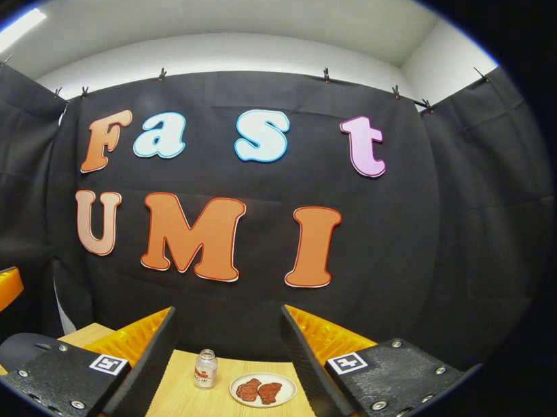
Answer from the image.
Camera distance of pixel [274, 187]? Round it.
70 cm.
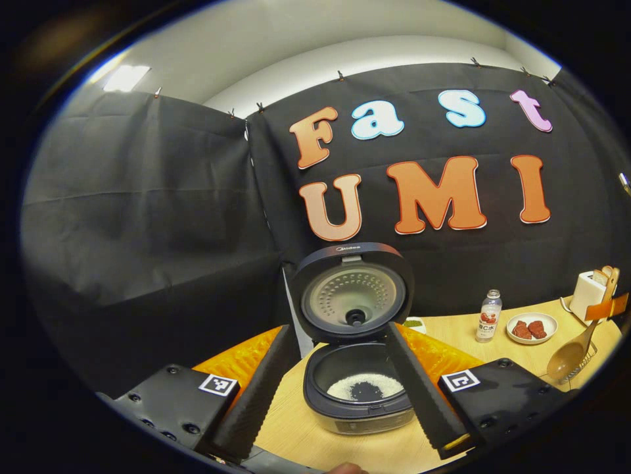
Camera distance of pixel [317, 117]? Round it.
92 cm.
